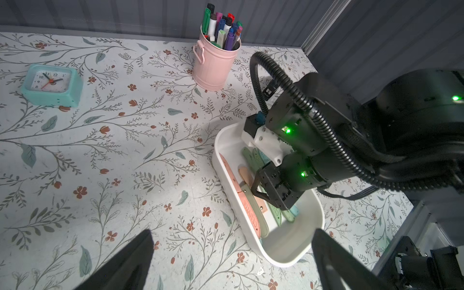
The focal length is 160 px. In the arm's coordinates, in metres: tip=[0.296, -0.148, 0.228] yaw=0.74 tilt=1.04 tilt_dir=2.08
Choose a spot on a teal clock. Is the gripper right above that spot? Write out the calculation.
Teal clock: at (51, 85)
Spot straight below the gripper: (184, 243)
Gap right in the picture ≈ -0.253 m
Gap up in the picture ≈ 0.214 m
Picture right, in the arm's axes = (cos(yaw), sin(yaw)) = (cos(0.74), sin(0.74)) = (0.738, 0.674)
Picture up, in the arm's axes = (-sin(yaw), cos(yaw)) = (-0.674, 0.738)
Move = gap right · picture right + gap up · picture up = -0.253 · (0.738, 0.674) + 0.214 · (-0.674, 0.738) = (-0.331, -0.013) m
Goal = tip + move = (0.296, -0.148) + (-0.331, -0.013) = (-0.035, -0.161) m
Distance to move = √((-0.331)² + (-0.013)²) = 0.331 m
Lined up (within 0.02 m)? 0.331 ≥ 0.02, so no
